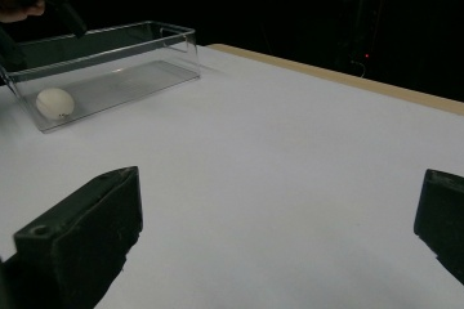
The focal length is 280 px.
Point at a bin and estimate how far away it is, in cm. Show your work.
Pixel: (138, 48)
Edges: (11, 91), (197, 59)
Span in the image = √((197 − 11)² + (91 − 59)²) = 189 px
Physical span ≈ 25.7 cm
Distance from the camera = focal length × physical span / span in the image = 280 × 25.7 / 189 = 38.1 cm
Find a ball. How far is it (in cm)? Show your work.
Pixel: (54, 103)
Edges: (55, 88), (55, 120)
Span in the image = 120 − 88 = 32 px
Physical span ≈ 4.1 cm
Distance from the camera = focal length × physical span / span in the image = 280 × 4.1 / 32 = 35.9 cm
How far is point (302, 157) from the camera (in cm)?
28.6
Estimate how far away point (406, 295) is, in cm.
16.8
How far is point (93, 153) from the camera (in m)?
0.312
